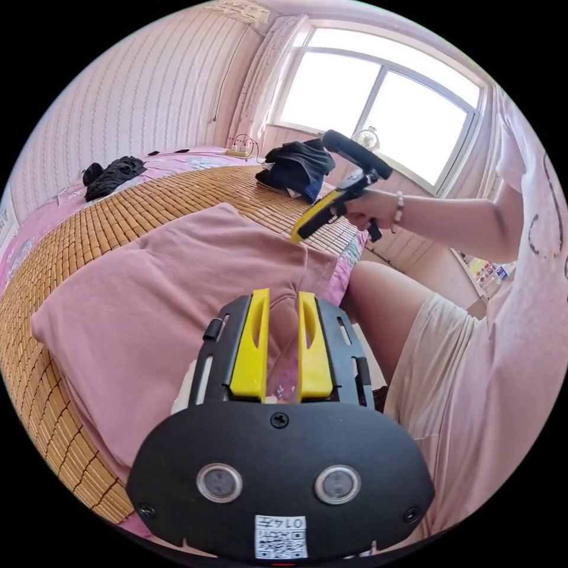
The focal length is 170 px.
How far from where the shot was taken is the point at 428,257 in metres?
1.41

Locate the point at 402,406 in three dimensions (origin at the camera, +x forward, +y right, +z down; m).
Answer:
(0.189, 0.188, 0.190)

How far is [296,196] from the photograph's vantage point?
2.169 feet

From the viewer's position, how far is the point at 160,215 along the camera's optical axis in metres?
0.38

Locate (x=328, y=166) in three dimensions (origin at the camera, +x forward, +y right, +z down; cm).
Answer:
(68.7, 21.3, -61.5)

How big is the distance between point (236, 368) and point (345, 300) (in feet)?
1.42

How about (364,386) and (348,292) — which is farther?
(348,292)

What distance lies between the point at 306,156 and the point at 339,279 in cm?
61.8

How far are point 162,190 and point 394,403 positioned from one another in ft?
3.08

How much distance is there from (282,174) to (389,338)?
722mm

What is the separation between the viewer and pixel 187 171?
26.81 inches

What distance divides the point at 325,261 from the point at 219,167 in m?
0.97

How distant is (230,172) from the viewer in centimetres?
77.3

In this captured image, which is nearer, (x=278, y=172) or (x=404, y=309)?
(x=404, y=309)

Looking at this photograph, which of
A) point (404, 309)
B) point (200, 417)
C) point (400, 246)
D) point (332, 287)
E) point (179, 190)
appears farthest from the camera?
point (400, 246)

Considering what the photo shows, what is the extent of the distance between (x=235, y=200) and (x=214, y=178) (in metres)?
0.30

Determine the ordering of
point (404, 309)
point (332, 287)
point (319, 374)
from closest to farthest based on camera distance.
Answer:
point (319, 374) < point (404, 309) < point (332, 287)

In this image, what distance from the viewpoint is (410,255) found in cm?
158.5

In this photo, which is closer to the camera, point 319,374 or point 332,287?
point 319,374

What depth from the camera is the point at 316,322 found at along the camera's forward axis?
9.3cm

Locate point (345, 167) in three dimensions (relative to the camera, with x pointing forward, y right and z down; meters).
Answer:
(1.484, 0.659, -1.341)

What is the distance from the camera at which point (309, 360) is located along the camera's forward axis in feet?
0.24

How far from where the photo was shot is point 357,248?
1.901ft
